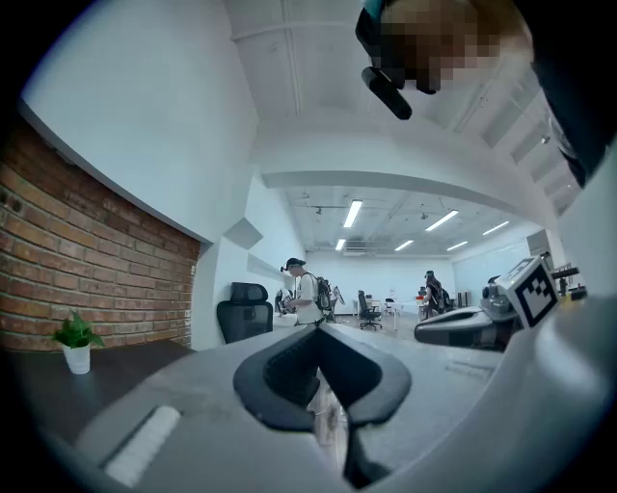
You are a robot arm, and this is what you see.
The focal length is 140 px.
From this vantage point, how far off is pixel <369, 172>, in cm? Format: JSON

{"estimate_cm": 117.3}

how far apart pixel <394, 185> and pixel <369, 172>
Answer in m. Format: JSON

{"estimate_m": 0.348}

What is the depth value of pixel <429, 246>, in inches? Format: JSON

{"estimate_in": 189.9}

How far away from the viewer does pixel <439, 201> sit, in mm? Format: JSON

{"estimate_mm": 2842}

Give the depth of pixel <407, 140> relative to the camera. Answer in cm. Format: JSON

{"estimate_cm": 126.5}

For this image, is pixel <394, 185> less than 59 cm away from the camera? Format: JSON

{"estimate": false}

